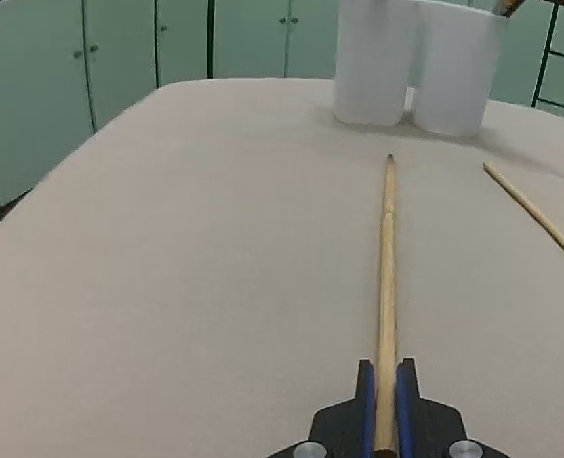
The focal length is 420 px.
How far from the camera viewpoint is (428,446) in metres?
0.077

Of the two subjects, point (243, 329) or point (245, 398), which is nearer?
point (245, 398)

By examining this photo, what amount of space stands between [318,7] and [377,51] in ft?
5.576

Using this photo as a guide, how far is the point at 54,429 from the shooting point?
12.1 centimetres

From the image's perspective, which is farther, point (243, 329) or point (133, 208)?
point (133, 208)

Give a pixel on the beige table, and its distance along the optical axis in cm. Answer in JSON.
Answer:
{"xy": [148, 278], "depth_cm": 19.0}

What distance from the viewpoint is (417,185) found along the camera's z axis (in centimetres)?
26.4

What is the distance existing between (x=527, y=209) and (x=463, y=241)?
2.84 inches

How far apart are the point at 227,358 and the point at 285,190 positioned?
0.426 ft

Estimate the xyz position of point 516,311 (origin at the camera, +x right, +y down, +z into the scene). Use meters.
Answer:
(0.103, 0.036, 0.161)

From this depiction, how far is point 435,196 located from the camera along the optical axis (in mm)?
250

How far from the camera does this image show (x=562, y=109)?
1.475m

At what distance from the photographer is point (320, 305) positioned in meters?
0.171

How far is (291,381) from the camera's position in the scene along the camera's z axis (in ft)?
0.455

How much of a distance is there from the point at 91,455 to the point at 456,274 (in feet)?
0.572

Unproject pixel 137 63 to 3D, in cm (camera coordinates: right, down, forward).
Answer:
(-67.3, -72.7, 167.4)

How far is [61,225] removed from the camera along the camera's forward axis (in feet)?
0.765

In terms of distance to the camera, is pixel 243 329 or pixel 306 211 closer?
pixel 243 329

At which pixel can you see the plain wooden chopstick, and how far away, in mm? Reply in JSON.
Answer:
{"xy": [386, 264], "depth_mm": 182}
